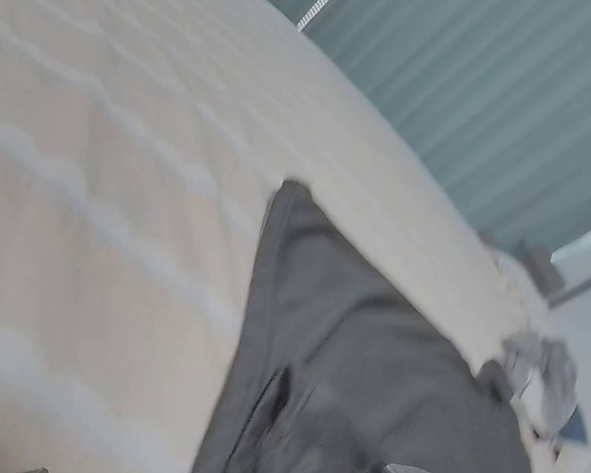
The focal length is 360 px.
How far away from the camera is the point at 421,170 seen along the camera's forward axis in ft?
3.751

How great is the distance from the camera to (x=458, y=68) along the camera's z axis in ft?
5.068

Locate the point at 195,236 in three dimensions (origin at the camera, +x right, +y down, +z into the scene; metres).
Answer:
(-0.053, -0.001, 0.188)

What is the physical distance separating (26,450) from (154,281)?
3.49 inches

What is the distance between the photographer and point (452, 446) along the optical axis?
0.930 feet

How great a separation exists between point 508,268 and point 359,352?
1528 mm

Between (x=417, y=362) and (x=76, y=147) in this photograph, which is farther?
(x=417, y=362)

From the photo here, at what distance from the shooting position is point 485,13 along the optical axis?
140.1 centimetres

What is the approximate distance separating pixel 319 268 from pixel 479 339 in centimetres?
46.4

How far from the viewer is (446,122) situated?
1.680m

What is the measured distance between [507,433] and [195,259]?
1.741 feet

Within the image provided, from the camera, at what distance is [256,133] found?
33.0cm

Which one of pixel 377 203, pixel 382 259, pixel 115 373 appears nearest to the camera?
pixel 115 373

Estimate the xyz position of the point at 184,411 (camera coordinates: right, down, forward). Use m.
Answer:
(-0.042, 0.069, 0.126)

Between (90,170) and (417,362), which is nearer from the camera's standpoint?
(90,170)

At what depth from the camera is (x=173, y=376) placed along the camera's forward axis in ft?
0.429

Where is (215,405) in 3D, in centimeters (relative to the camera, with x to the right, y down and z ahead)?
(-3.2, 7.1, 13.8)

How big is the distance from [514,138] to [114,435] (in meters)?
2.007

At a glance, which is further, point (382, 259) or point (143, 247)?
point (382, 259)

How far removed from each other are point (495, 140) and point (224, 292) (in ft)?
6.165

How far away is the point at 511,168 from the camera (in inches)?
68.79

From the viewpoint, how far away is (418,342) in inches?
13.06

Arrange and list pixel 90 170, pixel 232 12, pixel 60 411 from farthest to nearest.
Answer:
pixel 232 12 > pixel 90 170 > pixel 60 411
